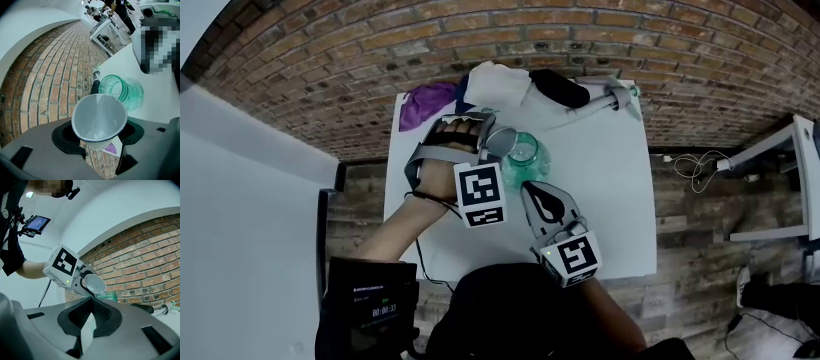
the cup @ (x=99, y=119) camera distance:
3.8in
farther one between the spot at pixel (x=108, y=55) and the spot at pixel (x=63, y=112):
The spot at pixel (x=108, y=55)
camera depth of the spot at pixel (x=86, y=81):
19.3in
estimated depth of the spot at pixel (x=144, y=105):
6.9in
